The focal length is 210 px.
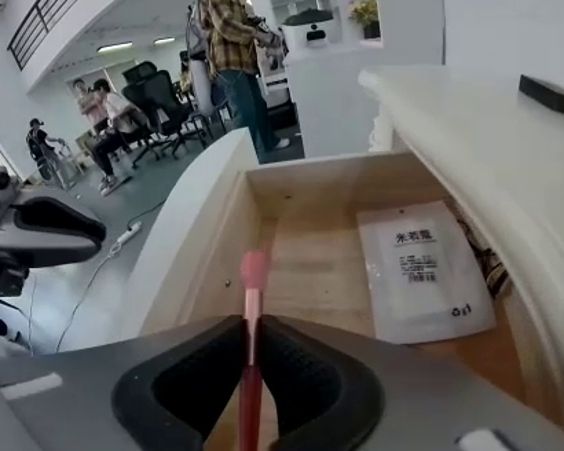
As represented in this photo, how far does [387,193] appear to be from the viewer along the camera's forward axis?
233 millimetres

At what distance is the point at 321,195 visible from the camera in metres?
0.246

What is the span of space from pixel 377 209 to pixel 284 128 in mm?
2126

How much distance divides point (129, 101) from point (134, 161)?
1.081 metres

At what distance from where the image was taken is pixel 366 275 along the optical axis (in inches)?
7.95

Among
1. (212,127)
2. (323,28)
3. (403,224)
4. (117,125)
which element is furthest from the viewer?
(212,127)

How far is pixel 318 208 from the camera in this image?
10.19 inches

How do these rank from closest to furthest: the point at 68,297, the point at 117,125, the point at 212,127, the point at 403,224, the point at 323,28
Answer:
the point at 403,224, the point at 68,297, the point at 323,28, the point at 117,125, the point at 212,127

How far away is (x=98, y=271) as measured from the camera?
115.9cm

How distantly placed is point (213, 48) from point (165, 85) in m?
0.994

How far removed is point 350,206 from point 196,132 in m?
2.874

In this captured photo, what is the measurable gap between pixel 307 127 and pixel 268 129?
0.849 metres

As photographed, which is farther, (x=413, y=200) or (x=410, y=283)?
(x=413, y=200)

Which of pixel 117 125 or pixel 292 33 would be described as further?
pixel 117 125

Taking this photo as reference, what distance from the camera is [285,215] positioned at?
271mm

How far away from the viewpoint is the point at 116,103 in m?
1.788

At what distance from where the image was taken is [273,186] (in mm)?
245

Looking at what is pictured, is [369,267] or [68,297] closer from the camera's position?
[369,267]

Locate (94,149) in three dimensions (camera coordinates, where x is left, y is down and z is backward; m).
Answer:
(2.194, -0.889, -1.782)

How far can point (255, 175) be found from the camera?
0.236m

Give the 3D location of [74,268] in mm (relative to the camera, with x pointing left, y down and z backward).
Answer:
(1678, 391, -1218)

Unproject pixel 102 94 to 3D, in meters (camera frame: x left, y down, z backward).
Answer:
(2.188, -1.630, -1.732)

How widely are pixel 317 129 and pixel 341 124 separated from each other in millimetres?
105
